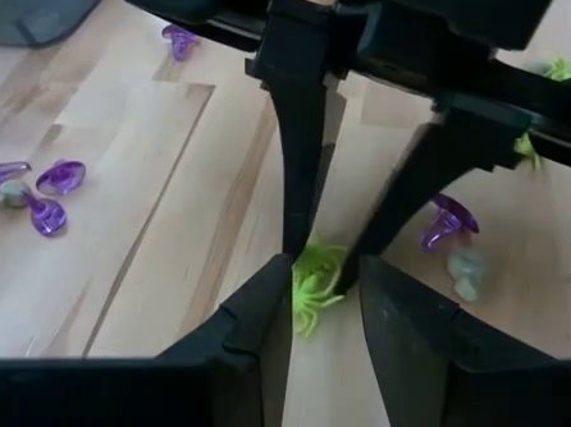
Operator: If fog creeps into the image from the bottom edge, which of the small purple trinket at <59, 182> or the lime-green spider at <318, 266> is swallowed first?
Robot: the lime-green spider
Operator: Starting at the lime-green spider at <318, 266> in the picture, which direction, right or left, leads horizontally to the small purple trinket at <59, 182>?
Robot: left
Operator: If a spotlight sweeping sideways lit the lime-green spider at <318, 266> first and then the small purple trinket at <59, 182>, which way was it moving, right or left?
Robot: left
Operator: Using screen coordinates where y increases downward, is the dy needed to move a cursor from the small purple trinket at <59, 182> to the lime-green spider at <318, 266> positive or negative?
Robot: positive
